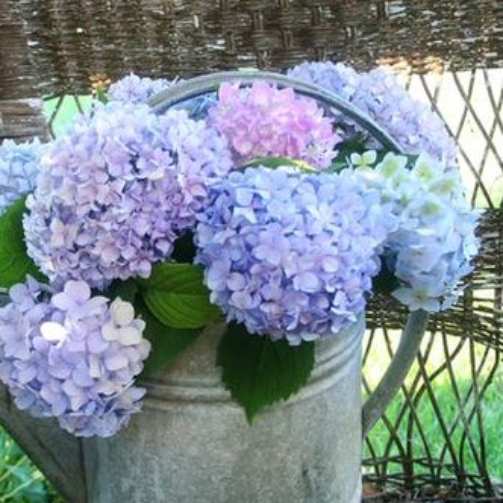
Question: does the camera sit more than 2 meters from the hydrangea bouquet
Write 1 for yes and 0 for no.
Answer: 0

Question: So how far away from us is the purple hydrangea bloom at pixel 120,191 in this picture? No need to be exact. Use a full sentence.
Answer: In this image, the depth of the purple hydrangea bloom at pixel 120,191 is roughly 1.3 meters.

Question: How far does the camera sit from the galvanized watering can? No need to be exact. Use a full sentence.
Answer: In this image, the depth of the galvanized watering can is roughly 1.4 meters.

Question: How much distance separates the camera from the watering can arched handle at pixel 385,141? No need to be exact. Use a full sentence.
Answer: Along the camera's viewing axis, the watering can arched handle at pixel 385,141 is 1.4 meters out.

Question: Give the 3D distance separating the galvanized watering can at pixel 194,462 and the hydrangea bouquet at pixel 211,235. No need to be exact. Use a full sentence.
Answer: Going straight from the galvanized watering can at pixel 194,462 to the hydrangea bouquet at pixel 211,235 covers 0.2 meters.

